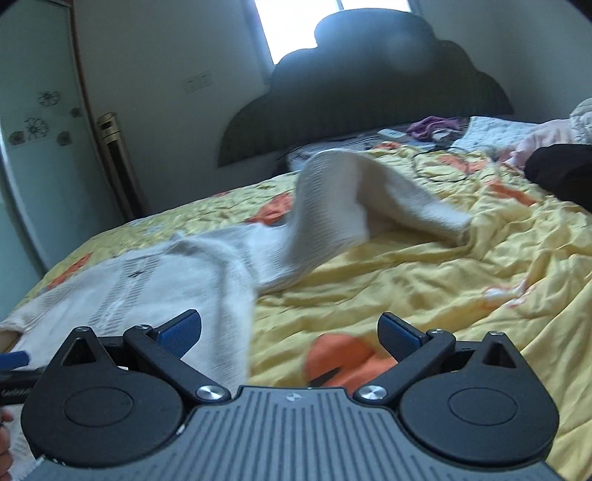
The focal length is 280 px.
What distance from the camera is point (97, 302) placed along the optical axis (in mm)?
323

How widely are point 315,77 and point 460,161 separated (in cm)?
115.0

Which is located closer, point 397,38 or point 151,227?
point 151,227

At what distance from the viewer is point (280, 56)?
4.161 feet

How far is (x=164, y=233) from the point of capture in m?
0.539

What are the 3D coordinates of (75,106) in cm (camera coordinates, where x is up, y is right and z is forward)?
(86.1, -131.9, 111.3)

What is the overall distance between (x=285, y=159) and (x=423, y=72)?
41.43 inches

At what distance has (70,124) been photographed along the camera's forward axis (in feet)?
3.538

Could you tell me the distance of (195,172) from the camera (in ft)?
4.948

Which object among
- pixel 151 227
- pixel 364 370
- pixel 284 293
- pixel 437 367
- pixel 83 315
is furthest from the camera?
pixel 151 227

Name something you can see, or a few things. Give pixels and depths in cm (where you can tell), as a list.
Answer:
- bedspread [443, 266]
- sweater [148, 288]: 32.4 cm
- purple cloth [433, 124]: 94.5 cm

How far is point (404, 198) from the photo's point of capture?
0.297 meters

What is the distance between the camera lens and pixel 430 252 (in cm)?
23.7

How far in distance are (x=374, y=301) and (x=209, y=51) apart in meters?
1.641

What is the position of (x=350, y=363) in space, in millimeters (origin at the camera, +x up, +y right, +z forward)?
(-73, 37, 161)

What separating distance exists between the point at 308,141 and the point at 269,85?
1.273ft

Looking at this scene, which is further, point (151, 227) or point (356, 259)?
point (151, 227)

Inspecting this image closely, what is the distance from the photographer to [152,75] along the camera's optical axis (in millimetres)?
1237
